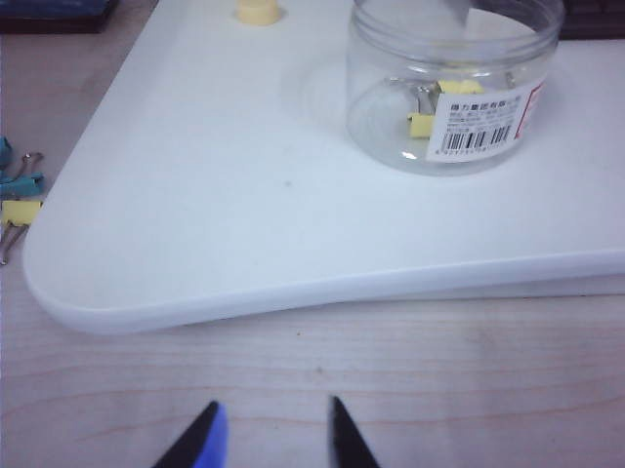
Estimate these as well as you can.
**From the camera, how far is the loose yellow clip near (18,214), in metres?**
About 0.282 metres.

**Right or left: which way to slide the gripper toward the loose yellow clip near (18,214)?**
Confirmed: left.

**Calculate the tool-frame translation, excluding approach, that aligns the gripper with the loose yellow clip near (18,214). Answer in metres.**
The gripper should go 0.184 metres to the left and 0.046 metres down.

